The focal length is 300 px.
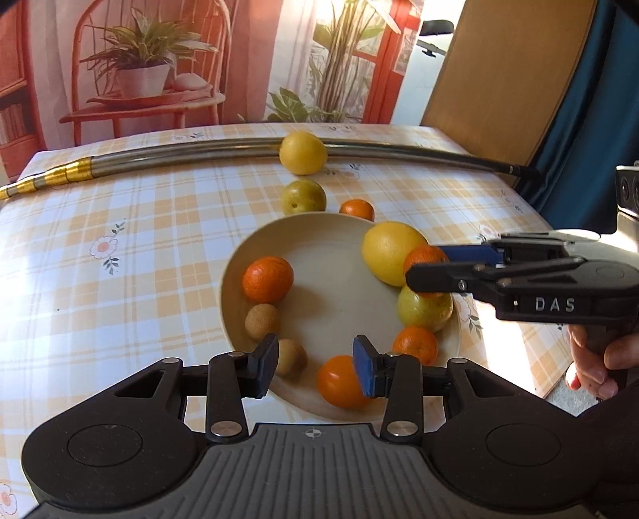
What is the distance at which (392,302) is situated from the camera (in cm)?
25.7

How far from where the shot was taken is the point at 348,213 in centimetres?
30.1

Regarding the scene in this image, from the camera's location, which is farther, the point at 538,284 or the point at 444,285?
the point at 444,285

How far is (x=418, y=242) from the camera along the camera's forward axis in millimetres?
239

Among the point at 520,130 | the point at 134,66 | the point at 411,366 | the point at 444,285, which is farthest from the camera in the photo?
the point at 520,130

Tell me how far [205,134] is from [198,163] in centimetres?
10.1

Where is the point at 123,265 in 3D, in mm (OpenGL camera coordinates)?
(-173, 5, -233)

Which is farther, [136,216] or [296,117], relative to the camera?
[296,117]

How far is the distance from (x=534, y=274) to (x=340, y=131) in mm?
470

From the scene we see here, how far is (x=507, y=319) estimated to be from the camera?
0.399 feet

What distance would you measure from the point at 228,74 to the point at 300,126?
318mm

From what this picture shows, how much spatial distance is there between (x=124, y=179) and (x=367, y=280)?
1.030 feet

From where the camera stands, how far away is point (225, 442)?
0.06 m

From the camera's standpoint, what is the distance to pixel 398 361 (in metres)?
0.10

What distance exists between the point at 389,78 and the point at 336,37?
205 mm

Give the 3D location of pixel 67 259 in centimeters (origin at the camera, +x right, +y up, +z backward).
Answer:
(-24.3, 1.0, -22.0)

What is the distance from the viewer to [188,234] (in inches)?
10.70

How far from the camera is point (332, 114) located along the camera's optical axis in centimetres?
76.7

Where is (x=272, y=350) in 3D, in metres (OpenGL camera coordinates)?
(-0.018, -0.035, -0.126)

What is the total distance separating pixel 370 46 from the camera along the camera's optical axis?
624 millimetres

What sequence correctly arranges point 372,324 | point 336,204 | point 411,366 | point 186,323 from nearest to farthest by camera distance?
point 411,366 < point 186,323 < point 372,324 < point 336,204

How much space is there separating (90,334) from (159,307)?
2.58 inches

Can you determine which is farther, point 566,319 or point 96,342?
point 96,342
